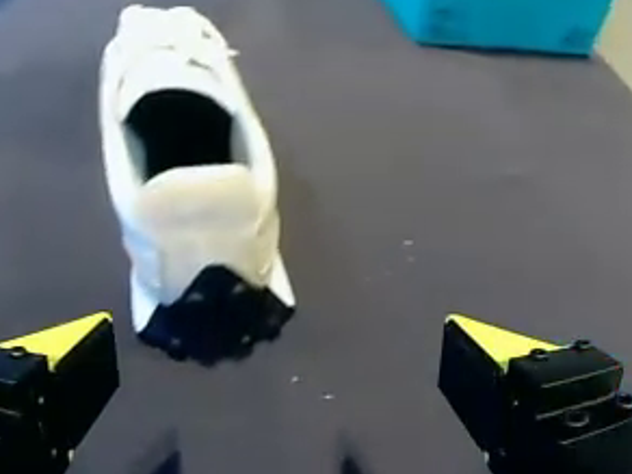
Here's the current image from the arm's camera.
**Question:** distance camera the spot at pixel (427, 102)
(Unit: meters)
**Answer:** 0.413 m

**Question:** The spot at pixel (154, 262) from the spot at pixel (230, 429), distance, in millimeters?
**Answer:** 102 mm

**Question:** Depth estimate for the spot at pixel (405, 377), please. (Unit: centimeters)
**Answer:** 25.9 cm

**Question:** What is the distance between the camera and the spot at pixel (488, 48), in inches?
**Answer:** 19.5 in

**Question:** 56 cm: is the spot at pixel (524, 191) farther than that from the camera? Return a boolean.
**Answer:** False

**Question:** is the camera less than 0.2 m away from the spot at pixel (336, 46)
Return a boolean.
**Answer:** False

